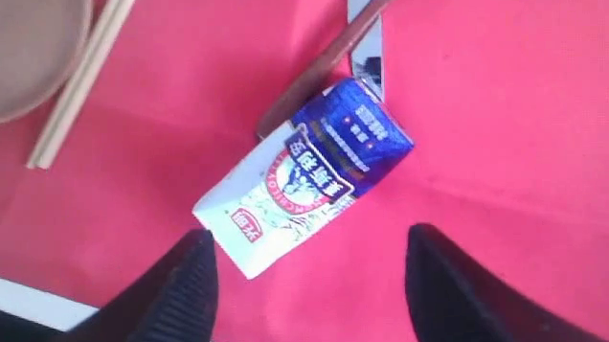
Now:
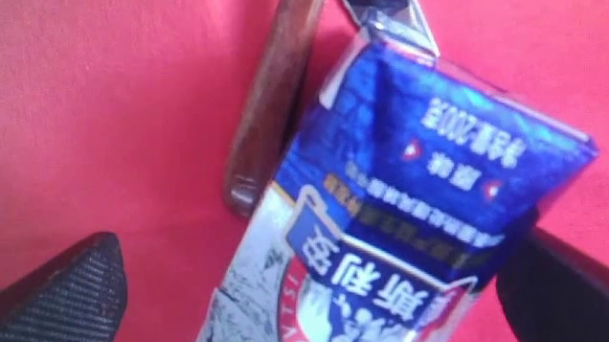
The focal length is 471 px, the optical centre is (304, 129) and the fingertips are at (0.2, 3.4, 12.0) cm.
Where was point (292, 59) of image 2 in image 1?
[318, 76]
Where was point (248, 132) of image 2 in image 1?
[284, 100]
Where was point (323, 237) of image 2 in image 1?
[301, 143]
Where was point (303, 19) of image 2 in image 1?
[330, 61]
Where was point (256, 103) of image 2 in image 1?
[293, 89]
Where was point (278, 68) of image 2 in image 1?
[310, 77]
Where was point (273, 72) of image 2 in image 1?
[307, 78]
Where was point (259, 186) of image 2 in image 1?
[280, 121]
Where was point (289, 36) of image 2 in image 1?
[321, 66]
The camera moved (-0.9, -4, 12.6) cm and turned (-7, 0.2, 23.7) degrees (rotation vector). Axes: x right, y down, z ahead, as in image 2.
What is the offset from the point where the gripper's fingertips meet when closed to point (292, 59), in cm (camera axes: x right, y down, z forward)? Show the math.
In image 1: (318, 76)
Lens distortion: small
With the camera's turn undone = (318, 76) rotated by (7, -0.2, -23.7) degrees = (282, 17)
Parallax in y = 17 - 59 = -42 px
Pixels from centre = 17 - 129 = -112 px
Depth = (focal length * move down - pixels from centre * move ahead) / parallax = (471 * (-4) - (-112) * 12.6) / (-42) = (-1884 - (-1411.2)) / (-42) = -472.8 / (-42) = 11.3 cm
Right of the camera = (x - centre x) * depth / focal length = (292 - 304) * 11.3 / 471 = -0.3 cm
Down from the camera = (y - centre y) * depth / focal length = (59 - 129) * 11.3 / 471 = -1.7 cm
From the fingertips = (right, down, depth) - fingertips = (-0.3, -1.7, 11.3) - (0.2, 3.4, 12.0) = (-0.5, -5.1, -0.7) cm
If I closed now, would that point be between the fingertips? no
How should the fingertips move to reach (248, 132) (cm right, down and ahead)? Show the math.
In image 1: (284, 100)
Lens distortion: small
With the camera's turn undone = (284, 100) rotated by (7, -0.2, -23.7) degrees = (260, 54)
Parallax in y = 54 - 132 = -78 px
Pixels from centre = 54 - 129 = -75 px
Depth = (focal length * move down - pixels from centre * move ahead) / parallax = (471 * (-4) - (-75) * 12.6) / (-78) = (-1884 - (-945)) / (-78) = -939 / (-78) = 12.0 cm
Right of the camera = (x - centre x) * depth / focal length = (248 - 304) * 12.0 / 471 = -1.4 cm
Down from the camera = (y - centre y) * depth / focal length = (132 - 129) * 12.0 / 471 = 0.1 cm
From the fingertips = (right, down, depth) - fingertips = (-1.4, 0.1, 12.0) - (0.2, 3.4, 12.0) = (-1.6, -3.3, 0.0) cm
If I closed now, would that point be between the fingertips? no
